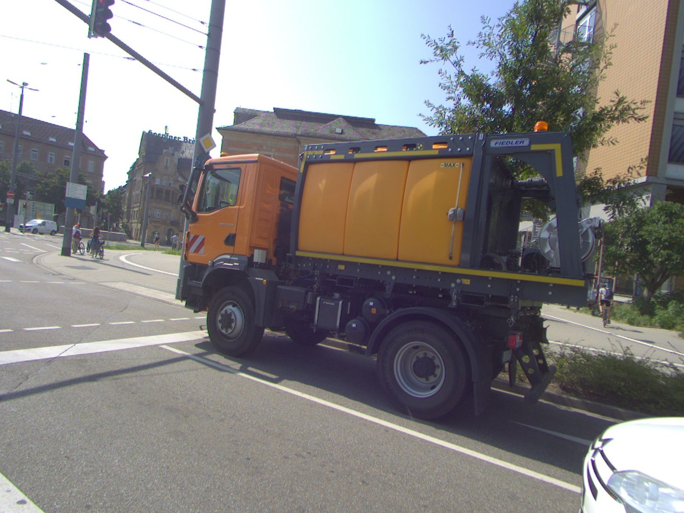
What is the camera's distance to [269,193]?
6.54 meters

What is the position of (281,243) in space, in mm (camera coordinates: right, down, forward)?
(-956, -195, 6605)

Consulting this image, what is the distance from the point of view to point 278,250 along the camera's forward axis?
7.68m

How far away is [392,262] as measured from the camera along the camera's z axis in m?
4.93

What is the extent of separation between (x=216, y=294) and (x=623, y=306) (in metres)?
22.7

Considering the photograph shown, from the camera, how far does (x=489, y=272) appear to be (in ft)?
14.6

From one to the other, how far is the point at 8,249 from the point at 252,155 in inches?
861

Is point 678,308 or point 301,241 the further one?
point 678,308

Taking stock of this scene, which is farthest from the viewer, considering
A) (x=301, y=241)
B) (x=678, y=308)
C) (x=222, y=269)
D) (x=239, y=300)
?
(x=678, y=308)

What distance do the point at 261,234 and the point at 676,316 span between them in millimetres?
21796

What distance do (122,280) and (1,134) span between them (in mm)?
79919

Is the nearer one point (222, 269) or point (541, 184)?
point (541, 184)

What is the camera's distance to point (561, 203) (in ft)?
20.2

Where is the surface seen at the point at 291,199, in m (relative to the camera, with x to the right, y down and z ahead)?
(-0.70, -0.75, 5.77)

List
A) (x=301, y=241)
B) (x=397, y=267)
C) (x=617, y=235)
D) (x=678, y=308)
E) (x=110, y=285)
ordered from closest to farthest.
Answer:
(x=397, y=267) → (x=301, y=241) → (x=110, y=285) → (x=678, y=308) → (x=617, y=235)

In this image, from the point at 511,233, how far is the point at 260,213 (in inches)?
148

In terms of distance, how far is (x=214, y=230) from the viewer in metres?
6.63

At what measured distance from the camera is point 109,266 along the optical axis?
18.5 m

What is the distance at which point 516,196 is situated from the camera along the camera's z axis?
626 centimetres

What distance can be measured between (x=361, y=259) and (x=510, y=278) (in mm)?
1699

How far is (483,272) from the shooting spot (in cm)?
443

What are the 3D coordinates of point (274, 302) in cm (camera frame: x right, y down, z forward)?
(-97, 63, 596)
